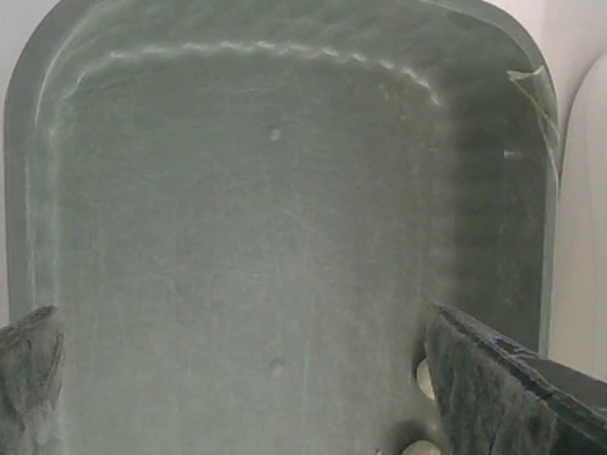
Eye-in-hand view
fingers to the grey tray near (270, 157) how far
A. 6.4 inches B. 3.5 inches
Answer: A
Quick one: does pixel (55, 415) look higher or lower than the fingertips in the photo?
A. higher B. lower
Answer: B
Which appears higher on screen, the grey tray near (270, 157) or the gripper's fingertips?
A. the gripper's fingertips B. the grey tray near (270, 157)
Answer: B
